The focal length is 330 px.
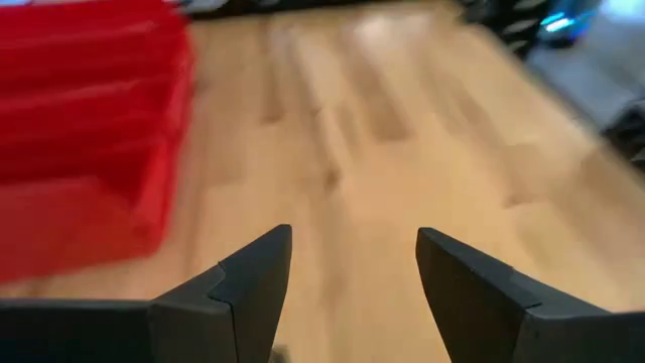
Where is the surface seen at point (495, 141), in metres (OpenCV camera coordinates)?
(0.178, -0.045, 0.341)

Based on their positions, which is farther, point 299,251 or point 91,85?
point 91,85

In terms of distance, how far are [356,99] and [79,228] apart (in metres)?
0.30

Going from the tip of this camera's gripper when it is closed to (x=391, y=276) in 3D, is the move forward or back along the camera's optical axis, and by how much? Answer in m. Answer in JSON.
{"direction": "forward", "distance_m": 0.140}

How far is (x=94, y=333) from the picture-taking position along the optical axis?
0.116ft

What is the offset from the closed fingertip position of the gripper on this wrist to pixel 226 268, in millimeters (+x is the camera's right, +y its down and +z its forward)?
(-32, 0, -37)

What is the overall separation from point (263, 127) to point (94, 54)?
17.7 centimetres

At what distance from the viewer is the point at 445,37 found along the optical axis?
489 millimetres

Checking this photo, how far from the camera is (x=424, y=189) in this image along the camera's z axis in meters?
0.30

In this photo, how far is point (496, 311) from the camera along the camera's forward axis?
6.3 cm

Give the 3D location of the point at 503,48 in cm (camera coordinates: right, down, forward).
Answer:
(25.4, -19.5, 46.2)

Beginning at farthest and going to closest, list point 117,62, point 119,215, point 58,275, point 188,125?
point 188,125
point 117,62
point 58,275
point 119,215

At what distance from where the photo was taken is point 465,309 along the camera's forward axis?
0.07 meters

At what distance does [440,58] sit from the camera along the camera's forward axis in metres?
0.45

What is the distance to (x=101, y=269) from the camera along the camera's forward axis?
260 millimetres

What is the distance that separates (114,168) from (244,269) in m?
0.28

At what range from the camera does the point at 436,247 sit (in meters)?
0.09

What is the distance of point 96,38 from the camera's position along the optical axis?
0.31 meters

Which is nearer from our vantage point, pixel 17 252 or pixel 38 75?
pixel 17 252

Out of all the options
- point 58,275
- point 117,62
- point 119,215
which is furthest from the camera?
point 117,62

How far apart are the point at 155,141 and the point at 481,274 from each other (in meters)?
0.28

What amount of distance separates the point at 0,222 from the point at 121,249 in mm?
71

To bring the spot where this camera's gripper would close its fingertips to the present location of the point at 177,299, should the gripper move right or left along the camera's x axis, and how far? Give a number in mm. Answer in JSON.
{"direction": "left", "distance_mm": 37}

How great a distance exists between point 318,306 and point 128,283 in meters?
0.15

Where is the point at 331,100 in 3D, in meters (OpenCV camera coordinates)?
(0.007, -0.103, 0.397)

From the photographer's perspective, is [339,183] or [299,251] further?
[339,183]

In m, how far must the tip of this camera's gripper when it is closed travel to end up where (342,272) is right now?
0.15
